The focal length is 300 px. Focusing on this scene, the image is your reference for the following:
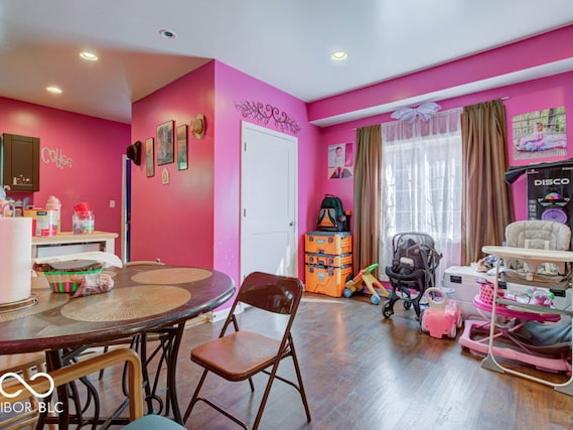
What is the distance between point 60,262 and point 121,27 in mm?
2487

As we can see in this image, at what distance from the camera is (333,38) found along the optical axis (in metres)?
2.82

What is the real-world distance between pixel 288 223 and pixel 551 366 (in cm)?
299

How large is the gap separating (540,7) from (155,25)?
10.6ft

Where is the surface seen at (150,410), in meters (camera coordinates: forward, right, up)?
(1.56, -0.71, -1.02)

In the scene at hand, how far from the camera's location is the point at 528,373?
6.73ft

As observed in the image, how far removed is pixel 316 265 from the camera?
4271mm

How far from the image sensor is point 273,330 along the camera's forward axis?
2862 mm

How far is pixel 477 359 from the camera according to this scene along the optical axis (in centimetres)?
226

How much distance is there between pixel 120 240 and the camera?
539 cm

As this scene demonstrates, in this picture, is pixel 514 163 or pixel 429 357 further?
pixel 514 163

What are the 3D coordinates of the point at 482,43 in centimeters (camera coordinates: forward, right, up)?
(288, 193, 168)

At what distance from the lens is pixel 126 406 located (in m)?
1.58

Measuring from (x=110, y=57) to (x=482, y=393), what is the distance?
440cm

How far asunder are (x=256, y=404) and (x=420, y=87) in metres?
3.58

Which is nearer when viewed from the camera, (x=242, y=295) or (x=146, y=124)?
(x=242, y=295)

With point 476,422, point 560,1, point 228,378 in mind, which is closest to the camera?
point 228,378

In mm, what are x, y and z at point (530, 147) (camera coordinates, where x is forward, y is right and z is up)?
(3060, 2550, 705)

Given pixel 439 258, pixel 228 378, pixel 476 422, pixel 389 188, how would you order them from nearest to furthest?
pixel 228 378 < pixel 476 422 < pixel 439 258 < pixel 389 188

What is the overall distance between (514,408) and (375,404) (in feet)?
2.59

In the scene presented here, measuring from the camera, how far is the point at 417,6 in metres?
2.35

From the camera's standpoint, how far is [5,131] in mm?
4299

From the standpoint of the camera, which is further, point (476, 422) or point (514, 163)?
point (514, 163)
